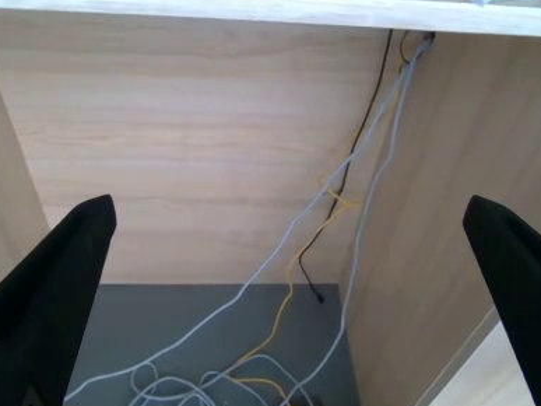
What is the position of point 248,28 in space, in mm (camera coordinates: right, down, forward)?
(-36, -291, 814)

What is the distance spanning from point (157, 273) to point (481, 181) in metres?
0.86

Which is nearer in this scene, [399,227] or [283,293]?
[399,227]

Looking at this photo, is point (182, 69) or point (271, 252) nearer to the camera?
point (182, 69)

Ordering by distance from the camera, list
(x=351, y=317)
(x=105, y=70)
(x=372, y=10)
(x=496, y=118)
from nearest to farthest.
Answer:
1. (x=372, y=10)
2. (x=496, y=118)
3. (x=105, y=70)
4. (x=351, y=317)

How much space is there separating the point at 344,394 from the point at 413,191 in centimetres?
54.2

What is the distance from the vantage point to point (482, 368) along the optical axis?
0.67 m

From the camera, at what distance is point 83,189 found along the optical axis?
3.348 feet

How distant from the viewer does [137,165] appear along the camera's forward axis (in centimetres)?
98.4

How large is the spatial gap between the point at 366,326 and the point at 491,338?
1.492 feet

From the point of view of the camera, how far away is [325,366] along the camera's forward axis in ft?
3.71

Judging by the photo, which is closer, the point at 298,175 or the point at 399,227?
the point at 399,227

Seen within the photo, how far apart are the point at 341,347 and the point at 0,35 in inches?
38.11

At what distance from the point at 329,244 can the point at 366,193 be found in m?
0.18

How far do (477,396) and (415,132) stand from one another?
0.44 meters

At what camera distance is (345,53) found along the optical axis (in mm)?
846

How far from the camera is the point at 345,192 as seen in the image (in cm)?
106.1

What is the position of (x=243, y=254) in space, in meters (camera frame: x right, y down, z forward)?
(-0.064, 0.134, 1.194)

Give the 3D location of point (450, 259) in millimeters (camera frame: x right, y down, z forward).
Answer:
(269, 86, 700)

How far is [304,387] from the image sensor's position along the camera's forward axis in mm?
1093

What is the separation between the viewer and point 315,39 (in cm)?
82.7

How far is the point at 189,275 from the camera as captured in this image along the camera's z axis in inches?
48.84

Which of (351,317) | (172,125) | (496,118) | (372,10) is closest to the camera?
(372,10)
